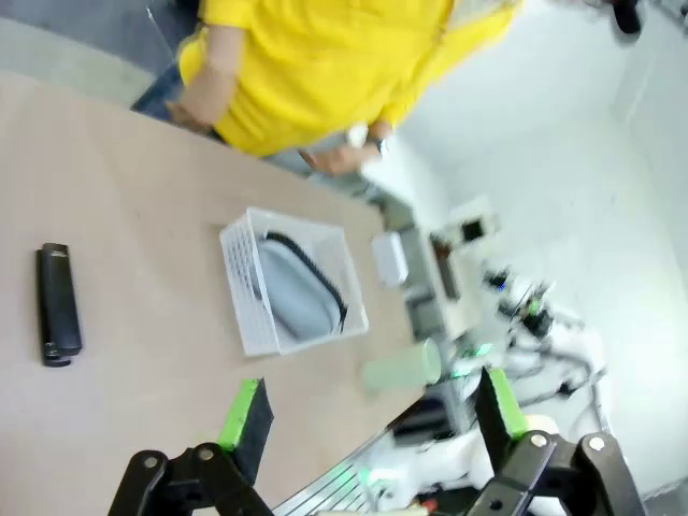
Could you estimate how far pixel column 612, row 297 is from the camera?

roughly 255.4 centimetres

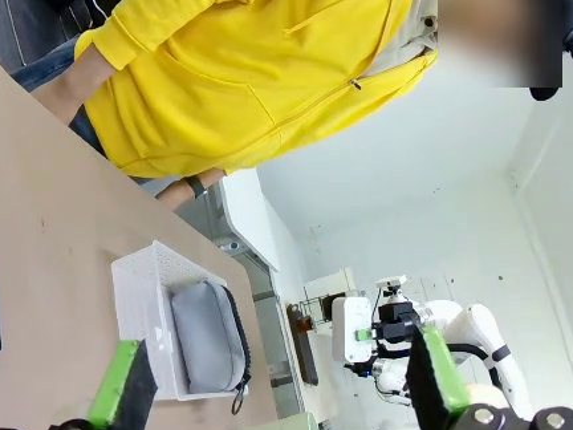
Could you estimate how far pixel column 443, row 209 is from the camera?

roughly 350.5 centimetres

